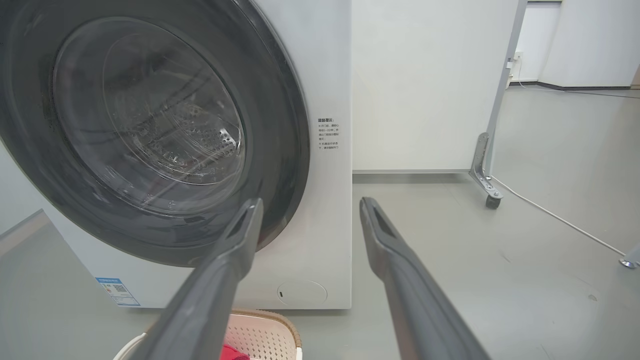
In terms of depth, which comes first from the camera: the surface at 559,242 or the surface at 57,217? The surface at 57,217 sits closer.
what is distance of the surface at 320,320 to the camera I'd say 0.585m.
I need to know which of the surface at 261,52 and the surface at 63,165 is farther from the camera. The surface at 63,165 is farther.
